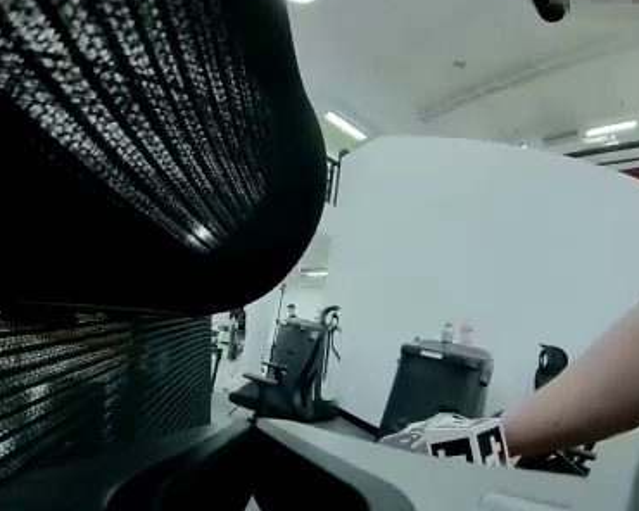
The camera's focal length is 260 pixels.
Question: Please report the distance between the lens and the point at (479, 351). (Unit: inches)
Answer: 64.8 in

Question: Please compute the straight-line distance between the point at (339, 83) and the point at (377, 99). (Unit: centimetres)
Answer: 107.7 cm

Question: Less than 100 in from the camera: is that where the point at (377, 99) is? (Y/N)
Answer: N

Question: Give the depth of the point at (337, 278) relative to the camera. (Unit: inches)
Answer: 139.5 in

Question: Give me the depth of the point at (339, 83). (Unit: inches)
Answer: 175.6 in

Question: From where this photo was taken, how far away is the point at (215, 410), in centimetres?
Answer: 211.6 cm

